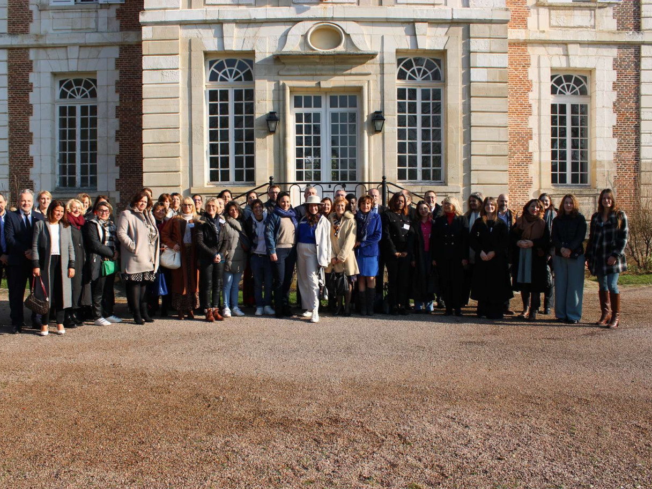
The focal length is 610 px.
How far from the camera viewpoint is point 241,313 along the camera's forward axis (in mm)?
8364

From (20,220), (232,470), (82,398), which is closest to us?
(232,470)

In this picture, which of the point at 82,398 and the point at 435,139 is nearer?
the point at 82,398

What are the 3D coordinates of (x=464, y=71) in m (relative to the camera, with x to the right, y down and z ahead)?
(2.91, -3.66, 12.87)

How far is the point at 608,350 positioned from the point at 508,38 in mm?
9296

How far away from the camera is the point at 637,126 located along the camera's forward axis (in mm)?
14690

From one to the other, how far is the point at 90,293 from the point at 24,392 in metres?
2.93

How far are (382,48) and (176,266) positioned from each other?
23.9 feet

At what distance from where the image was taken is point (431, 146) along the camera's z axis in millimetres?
13256

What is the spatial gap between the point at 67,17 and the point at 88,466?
1352 centimetres

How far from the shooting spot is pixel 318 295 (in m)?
8.17

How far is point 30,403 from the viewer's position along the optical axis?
14.7ft

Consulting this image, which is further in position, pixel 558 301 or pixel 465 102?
pixel 465 102

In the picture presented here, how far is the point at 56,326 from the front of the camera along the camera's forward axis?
7597 mm

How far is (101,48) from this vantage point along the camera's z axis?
14309 millimetres

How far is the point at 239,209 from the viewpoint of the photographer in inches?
341

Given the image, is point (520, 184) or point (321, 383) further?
point (520, 184)

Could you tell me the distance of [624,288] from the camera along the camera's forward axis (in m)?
11.1

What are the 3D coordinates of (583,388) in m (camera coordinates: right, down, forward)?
(2.09, 1.17, 4.98)

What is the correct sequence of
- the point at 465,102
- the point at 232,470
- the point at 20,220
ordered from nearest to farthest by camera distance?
the point at 232,470 → the point at 20,220 → the point at 465,102

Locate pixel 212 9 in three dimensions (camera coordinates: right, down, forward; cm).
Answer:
(-237, -491, 1259)

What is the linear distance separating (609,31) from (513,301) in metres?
8.23

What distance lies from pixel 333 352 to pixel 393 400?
5.25ft
